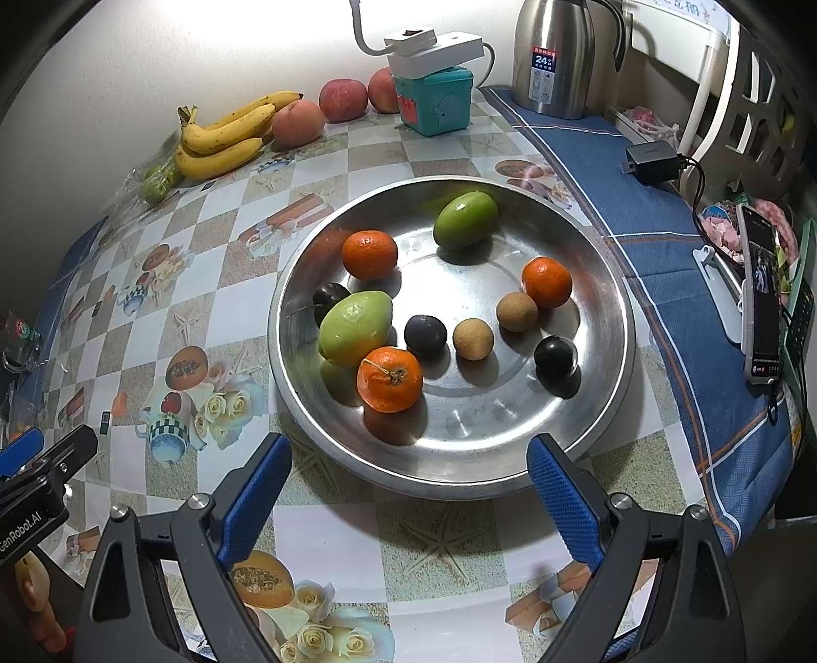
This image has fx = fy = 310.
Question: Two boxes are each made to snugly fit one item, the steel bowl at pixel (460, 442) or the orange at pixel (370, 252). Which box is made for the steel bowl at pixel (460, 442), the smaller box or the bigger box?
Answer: The bigger box

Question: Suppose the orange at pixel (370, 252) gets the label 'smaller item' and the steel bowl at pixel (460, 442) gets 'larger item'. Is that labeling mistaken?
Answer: No

